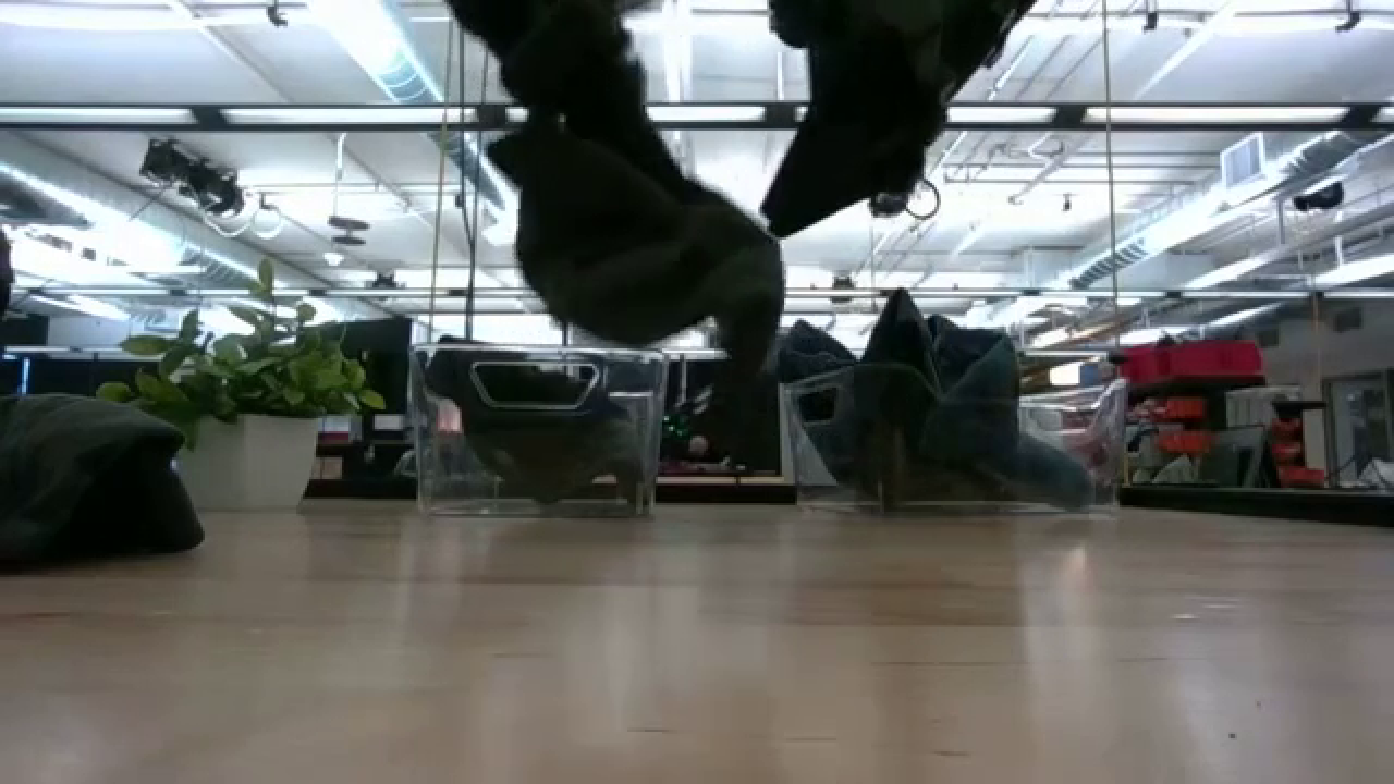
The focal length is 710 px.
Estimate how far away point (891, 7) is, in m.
0.275
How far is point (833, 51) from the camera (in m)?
0.395
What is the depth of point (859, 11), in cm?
27.8
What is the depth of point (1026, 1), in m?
0.343
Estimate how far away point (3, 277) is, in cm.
39.9
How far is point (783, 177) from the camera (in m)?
0.354
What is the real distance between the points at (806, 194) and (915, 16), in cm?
9.6
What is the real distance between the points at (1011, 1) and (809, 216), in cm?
13.4
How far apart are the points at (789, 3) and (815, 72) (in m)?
0.057
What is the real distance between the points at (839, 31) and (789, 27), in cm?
3.1
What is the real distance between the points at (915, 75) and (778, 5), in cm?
12.2
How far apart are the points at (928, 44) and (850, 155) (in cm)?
6.9
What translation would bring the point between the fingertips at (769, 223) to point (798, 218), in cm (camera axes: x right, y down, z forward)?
1.7, -0.5, 1.0
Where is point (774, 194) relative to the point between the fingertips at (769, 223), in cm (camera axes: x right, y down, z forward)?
0.0, -0.9, -2.1
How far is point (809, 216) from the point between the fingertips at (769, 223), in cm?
2.5
